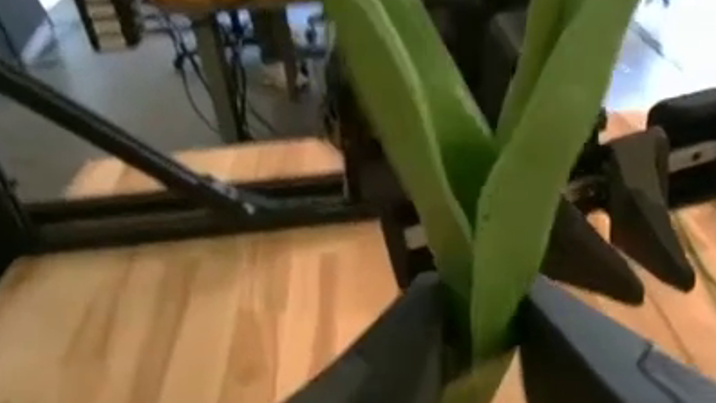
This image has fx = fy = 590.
How far are the fingers' ends from the stem seen at (483, 308)? Tell me briefly. 0.011 m.
